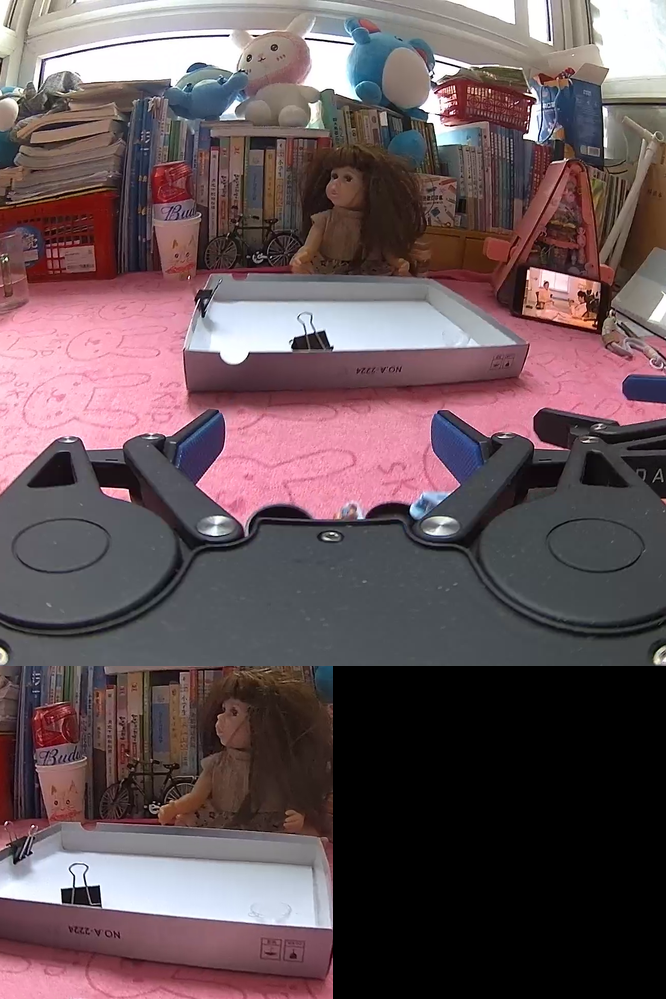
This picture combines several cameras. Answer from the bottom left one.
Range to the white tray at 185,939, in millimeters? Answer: In this image, the depth of the white tray at 185,939 is roughly 271 millimeters.
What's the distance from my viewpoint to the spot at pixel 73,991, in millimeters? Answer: From the viewpoint of this photo, the spot at pixel 73,991 is 250 millimeters away.
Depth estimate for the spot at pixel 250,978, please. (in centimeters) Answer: The spot at pixel 250,978 sits 26.1 centimeters from the camera.
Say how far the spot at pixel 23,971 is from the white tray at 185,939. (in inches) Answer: The Euclidean distance from the spot at pixel 23,971 to the white tray at 185,939 measures 4.3 inches.
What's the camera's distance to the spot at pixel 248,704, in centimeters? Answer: The z-distance from the camera to the spot at pixel 248,704 is 51.4 centimeters.
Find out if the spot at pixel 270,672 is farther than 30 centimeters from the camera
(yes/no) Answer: Yes.
